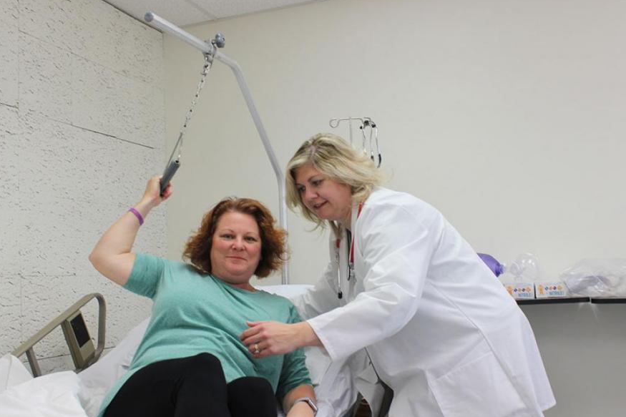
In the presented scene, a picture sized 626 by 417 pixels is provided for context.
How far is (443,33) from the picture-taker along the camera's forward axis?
9.38ft

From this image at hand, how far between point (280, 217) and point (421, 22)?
109 cm

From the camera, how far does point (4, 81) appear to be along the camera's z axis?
2452 mm

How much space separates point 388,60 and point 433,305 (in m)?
1.54

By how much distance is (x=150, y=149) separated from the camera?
3284mm

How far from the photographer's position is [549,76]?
269 centimetres

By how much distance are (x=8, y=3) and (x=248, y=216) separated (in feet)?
4.61

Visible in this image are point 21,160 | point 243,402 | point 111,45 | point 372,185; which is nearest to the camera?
point 243,402

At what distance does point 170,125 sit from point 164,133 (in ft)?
0.17

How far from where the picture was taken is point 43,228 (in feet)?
8.45

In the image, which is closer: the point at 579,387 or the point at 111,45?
the point at 579,387

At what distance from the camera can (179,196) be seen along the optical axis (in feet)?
10.9

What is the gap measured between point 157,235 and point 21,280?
0.91m

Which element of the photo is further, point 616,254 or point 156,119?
point 156,119

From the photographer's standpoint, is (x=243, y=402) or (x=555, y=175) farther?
(x=555, y=175)

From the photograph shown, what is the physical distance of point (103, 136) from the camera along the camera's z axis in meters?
2.95

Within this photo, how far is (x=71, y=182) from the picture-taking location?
2.75 meters

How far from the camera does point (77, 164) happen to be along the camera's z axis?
9.14 feet

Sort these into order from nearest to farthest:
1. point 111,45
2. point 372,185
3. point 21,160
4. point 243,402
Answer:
point 243,402
point 372,185
point 21,160
point 111,45

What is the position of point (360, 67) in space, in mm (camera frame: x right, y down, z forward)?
(222, -664, 2998)

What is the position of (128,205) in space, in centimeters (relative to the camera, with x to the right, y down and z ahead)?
(-90, -1, 307)

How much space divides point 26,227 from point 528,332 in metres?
1.90

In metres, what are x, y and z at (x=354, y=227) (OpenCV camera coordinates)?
(0.12, 0.05, 1.82)
